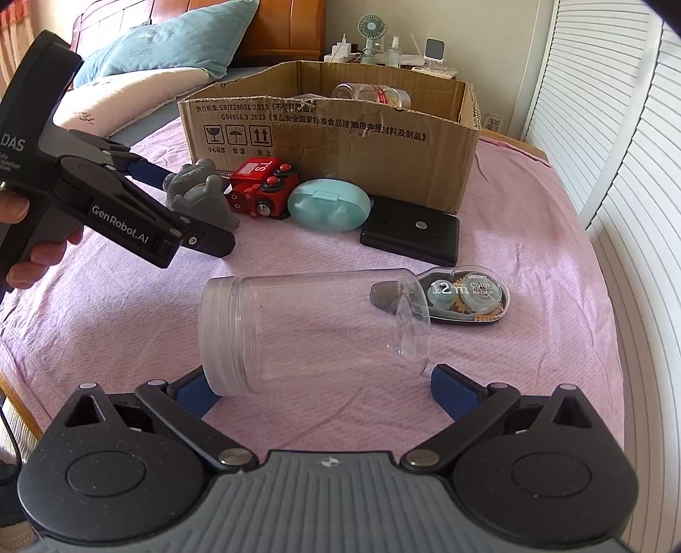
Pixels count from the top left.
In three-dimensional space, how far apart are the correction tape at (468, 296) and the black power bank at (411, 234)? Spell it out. Six centimetres
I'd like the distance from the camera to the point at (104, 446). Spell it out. Five centimetres
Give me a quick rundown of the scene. A gripper is positioned around a clear plastic jar lying on its side on a pink cloth. Behind it are a cardboard box and a few small items, including a red toy vehicle and a flat black case. A hand holds another black gripper on the left, and there's a bed with pillows in the background.
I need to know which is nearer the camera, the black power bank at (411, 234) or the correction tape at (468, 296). The correction tape
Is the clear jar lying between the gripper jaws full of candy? No, the jar is empty.
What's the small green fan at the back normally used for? Blowing air to cool someone
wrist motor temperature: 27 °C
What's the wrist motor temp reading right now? 27 °C
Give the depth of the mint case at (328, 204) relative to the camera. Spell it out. Twenty-one centimetres
